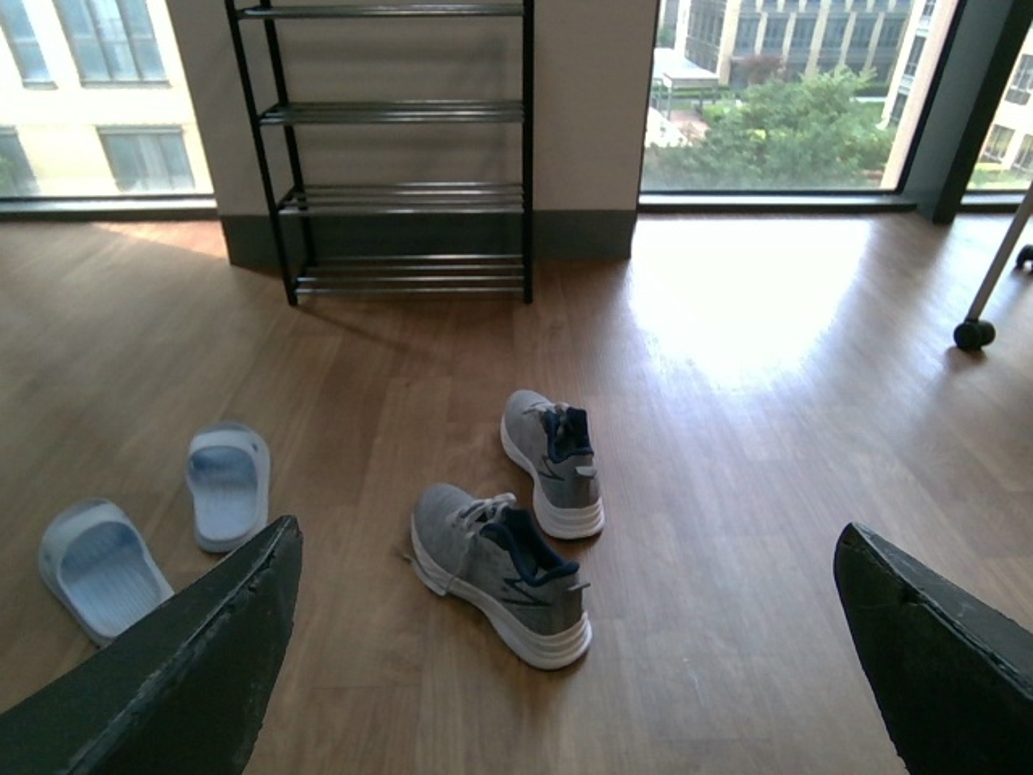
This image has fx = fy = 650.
Query: To bring the slipper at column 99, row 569 to the grey knit white-soled sneaker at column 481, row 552, should the robot move it toward the left or the right side of the image?
Result: right
Query: The sole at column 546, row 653 doesn't move. Which way, right or left, does the slipper need to travel in the image to reach it?
Result: right
